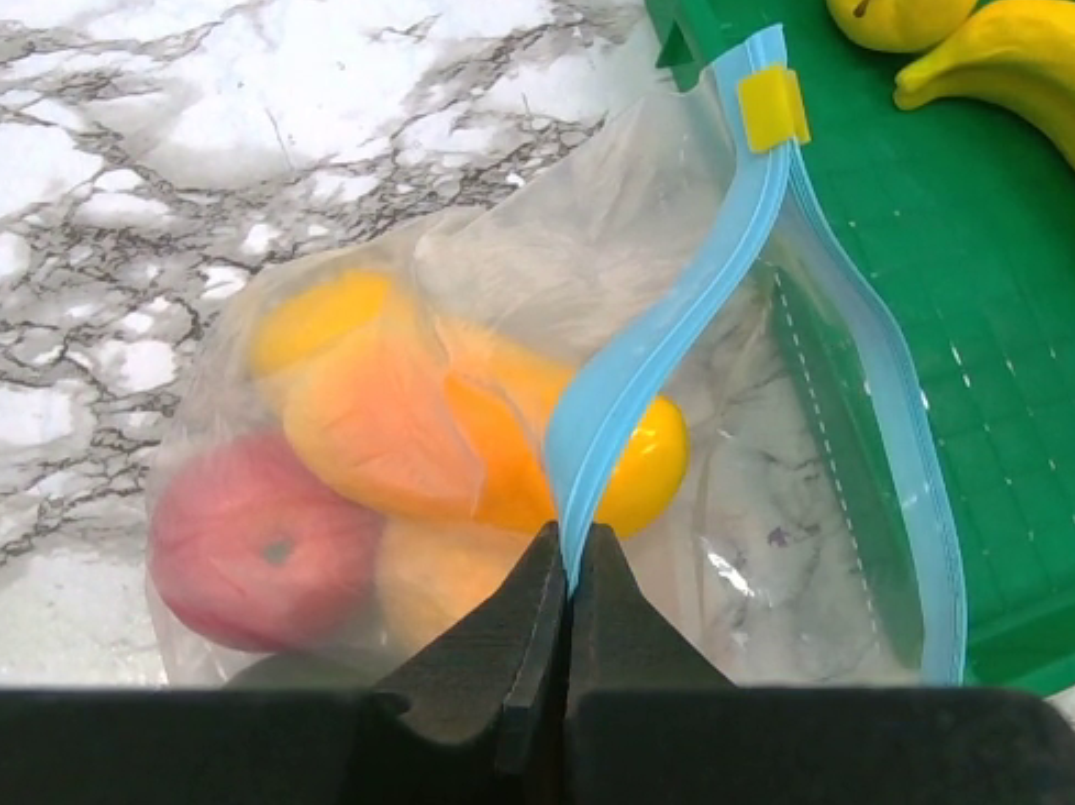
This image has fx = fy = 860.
Which one, the red fruit seen at 256,553 or the banana, is not the rightmost of the two? Answer: The red fruit
If the arm swaps the places of the banana and the orange oblong fruit seen at 418,412, which way does the orange oblong fruit seen at 418,412 travel in the image, right or left? Answer: Right
In the OpenGL convention, where the camera looks down the negative z axis, which object has the more negative z value, the banana or the red fruit seen at 256,553? Answer: The banana
If the image were mirrored left to right before planning, on which side, left or right, would the red fruit seen at 256,553 appear? Answer: Right
